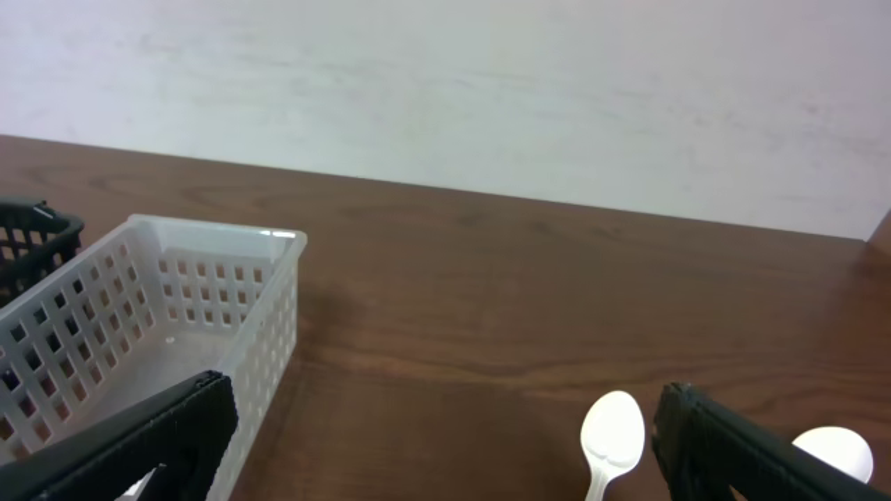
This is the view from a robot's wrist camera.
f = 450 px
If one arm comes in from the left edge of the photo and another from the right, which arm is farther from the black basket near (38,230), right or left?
right

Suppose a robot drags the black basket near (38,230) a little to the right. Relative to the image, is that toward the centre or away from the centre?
toward the centre

